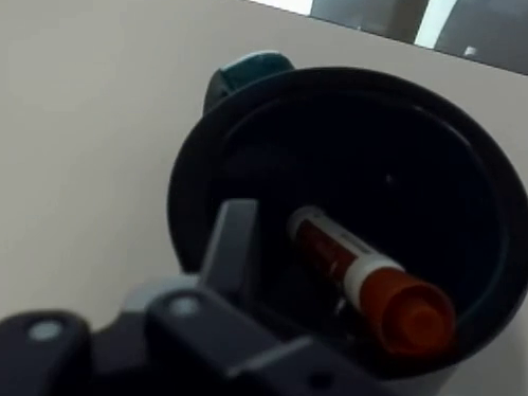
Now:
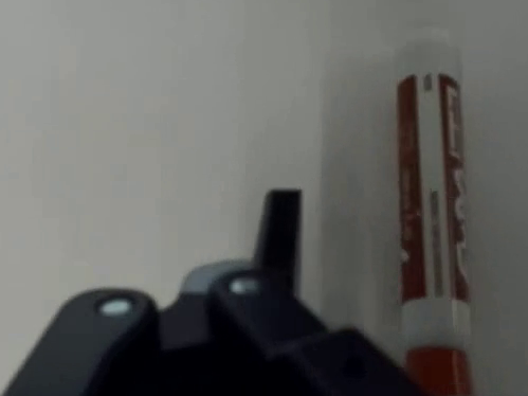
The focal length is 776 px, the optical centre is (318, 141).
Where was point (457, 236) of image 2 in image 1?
out of view
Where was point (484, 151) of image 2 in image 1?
out of view
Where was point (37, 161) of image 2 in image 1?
out of view
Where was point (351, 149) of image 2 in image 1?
out of view
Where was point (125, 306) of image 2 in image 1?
on the gripper
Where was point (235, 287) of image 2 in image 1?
on the gripper
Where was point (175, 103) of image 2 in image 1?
out of view
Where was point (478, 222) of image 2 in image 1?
out of view
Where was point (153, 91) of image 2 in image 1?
out of view
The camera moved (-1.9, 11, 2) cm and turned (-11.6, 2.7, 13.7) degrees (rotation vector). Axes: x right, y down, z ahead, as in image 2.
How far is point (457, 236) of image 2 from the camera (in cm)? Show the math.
In image 1: out of view, so can't triangulate
Depth: about 20.1 cm
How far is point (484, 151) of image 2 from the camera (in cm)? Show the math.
In image 1: out of view, so can't triangulate
Depth: about 22.3 cm
